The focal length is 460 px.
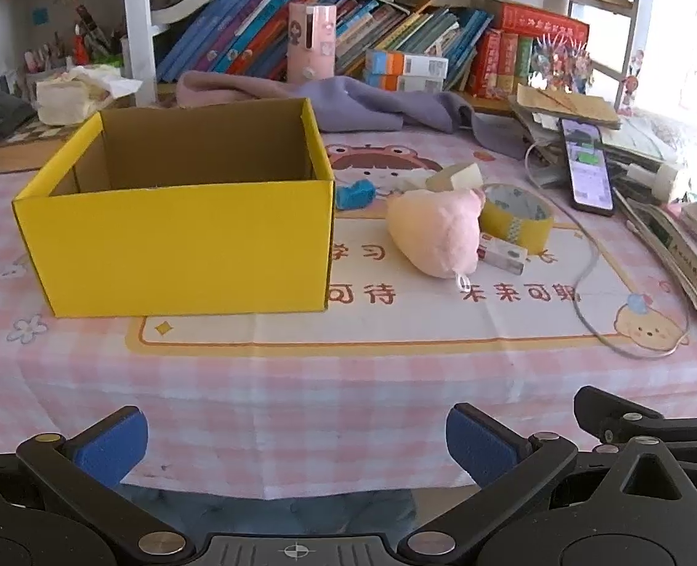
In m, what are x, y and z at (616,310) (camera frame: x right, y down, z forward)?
(0.275, 0.026, 0.413)

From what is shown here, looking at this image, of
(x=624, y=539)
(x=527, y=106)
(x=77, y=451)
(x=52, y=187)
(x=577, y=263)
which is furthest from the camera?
(x=527, y=106)

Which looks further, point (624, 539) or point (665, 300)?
point (665, 300)

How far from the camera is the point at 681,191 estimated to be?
56.9cm

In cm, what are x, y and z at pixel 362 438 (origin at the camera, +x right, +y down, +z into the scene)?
(1.3, 12.8, 36.2)

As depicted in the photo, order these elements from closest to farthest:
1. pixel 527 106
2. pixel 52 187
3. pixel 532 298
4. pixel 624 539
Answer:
pixel 624 539 → pixel 52 187 → pixel 532 298 → pixel 527 106

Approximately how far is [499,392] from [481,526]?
0.297 meters

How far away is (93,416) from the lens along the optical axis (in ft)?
1.080

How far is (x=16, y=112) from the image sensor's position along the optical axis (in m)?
0.656

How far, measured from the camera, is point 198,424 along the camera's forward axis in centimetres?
33.9

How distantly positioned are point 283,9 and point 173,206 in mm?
629

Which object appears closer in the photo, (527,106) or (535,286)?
(535,286)

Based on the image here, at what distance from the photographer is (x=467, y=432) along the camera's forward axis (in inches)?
4.88

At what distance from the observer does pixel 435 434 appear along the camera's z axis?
36.6 cm

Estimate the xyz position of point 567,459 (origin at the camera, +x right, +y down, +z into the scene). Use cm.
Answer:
(4.6, 3.5, 8.2)

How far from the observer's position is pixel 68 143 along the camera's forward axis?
350 millimetres

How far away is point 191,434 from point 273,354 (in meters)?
0.103

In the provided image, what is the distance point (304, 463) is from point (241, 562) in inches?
13.79

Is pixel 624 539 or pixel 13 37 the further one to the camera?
pixel 13 37

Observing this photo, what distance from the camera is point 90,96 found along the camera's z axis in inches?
22.32

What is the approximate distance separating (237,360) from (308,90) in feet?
1.646

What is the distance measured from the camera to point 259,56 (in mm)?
777

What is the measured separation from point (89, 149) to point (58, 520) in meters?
0.445
